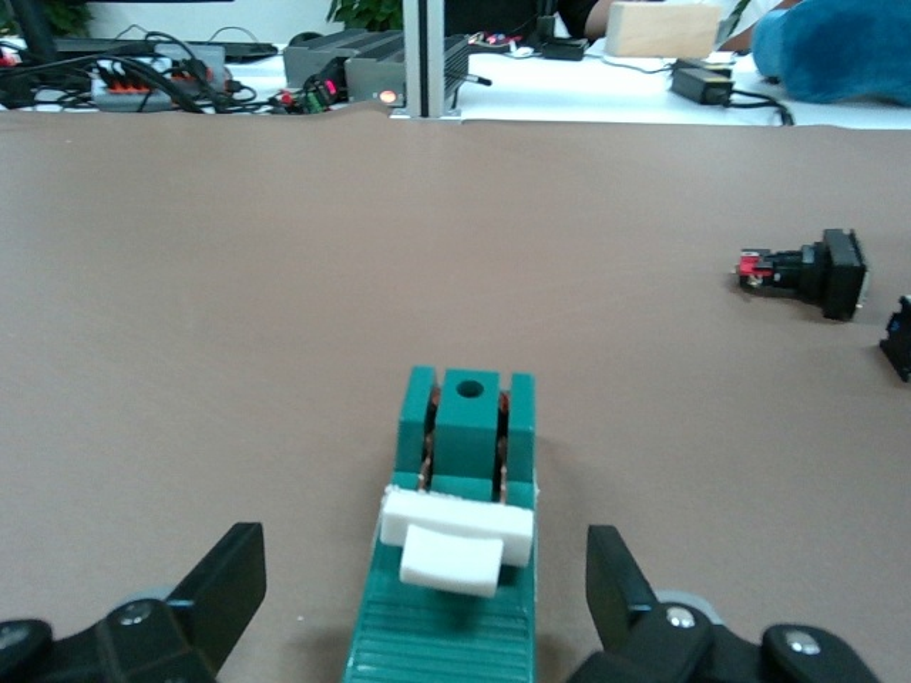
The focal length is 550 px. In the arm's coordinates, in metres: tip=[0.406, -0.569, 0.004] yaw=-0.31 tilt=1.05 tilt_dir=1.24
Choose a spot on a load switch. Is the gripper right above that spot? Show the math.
Load switch: at (464, 440)
Spot straight below the gripper: (425, 556)
Offset right in the picture ≈ 0.012 m
Offset up in the picture ≈ 0.018 m
Picture right, in the arm's axes = (cos(yaw), sin(yaw)) = (cos(-0.31), sin(-0.31)) = (0.952, -0.305)
Picture up, in the arm's axes = (-sin(yaw), cos(yaw)) = (0.305, 0.952)
Move = offset right × picture right + offset up × picture up = 0.012 × (0.952, -0.305) + 0.018 × (0.305, 0.952) = (0.017, 0.013) m
Target = tip + move = (0.406, -0.569) + (0.017, 0.013) = (0.423, -0.556) m
Distance to move = √(0.017² + 0.013²) = 0.021 m
Lined up (within 0.02 m)? 0.021 ≥ 0.02, so no
